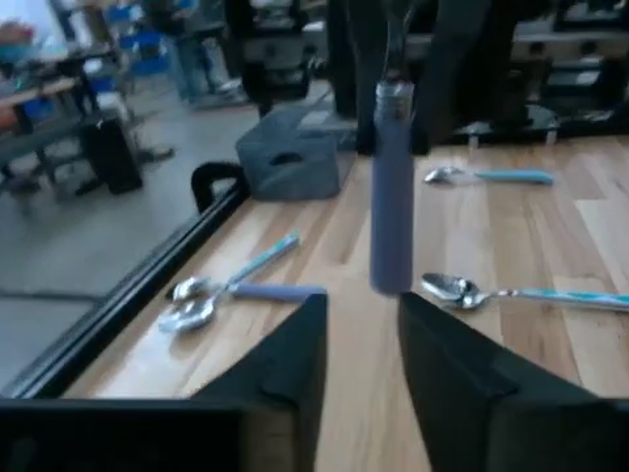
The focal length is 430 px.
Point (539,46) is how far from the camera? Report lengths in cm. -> 17.4
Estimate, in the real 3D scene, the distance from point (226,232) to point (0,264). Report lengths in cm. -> 288.4
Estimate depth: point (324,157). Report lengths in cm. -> 53.8
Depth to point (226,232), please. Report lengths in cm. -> 52.6
